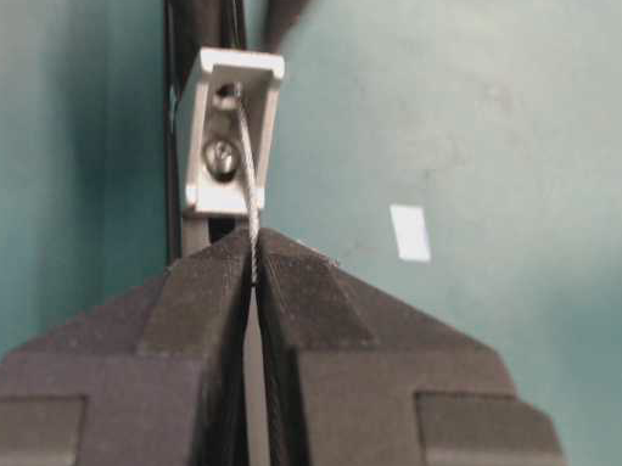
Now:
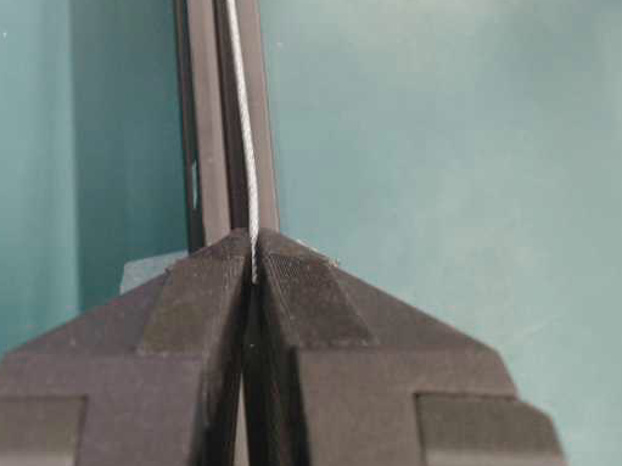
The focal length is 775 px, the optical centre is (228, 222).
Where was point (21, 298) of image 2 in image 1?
moved
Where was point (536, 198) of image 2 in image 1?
out of view
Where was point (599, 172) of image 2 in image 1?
out of view
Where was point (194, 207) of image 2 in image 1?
moved
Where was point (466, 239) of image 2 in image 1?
out of view
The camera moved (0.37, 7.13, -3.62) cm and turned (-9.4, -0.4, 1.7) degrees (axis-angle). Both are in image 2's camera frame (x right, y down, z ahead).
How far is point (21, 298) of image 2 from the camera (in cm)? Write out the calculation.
Same point in image 1: it moved, so can't triangulate
Estimated depth ≈ 12.3 cm
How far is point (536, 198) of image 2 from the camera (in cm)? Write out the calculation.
Same point in image 1: out of view, so can't triangulate
Estimated depth ≈ 25.3 cm
